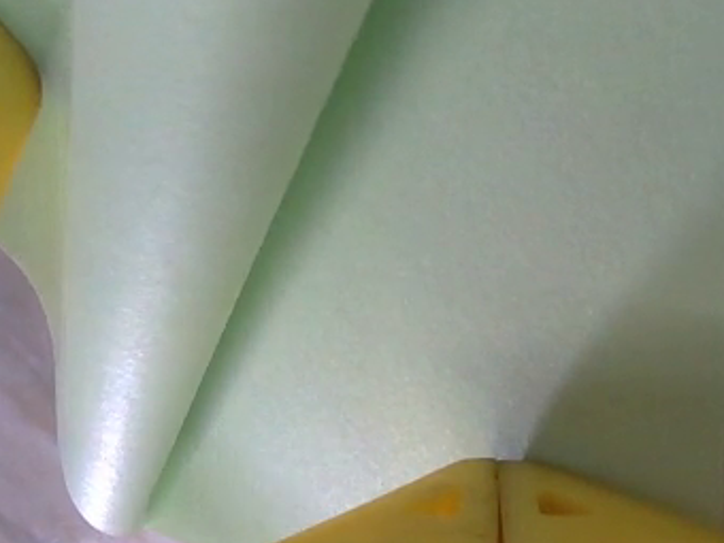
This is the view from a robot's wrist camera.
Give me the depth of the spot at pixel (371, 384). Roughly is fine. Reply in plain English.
The range from the camera to the spot at pixel (371, 384) is 10 cm.
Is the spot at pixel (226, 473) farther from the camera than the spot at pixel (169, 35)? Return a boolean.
True
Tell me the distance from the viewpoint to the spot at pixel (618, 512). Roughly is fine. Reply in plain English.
The z-distance from the camera to the spot at pixel (618, 512) is 8 cm.
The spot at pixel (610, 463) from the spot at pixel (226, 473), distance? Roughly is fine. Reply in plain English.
The distance separating the spot at pixel (610, 463) and the spot at pixel (226, 473) is roughly 7 cm.
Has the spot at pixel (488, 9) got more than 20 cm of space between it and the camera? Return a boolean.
False
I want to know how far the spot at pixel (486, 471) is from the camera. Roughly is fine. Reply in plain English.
In this image, the depth of the spot at pixel (486, 471) is roughly 9 cm.
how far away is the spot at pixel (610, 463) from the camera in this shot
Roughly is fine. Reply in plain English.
Measured from the camera, the spot at pixel (610, 463) is 8 cm away.
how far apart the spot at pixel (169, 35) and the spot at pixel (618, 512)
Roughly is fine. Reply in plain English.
From the spot at pixel (169, 35) to the spot at pixel (618, 512) it is 7 cm.
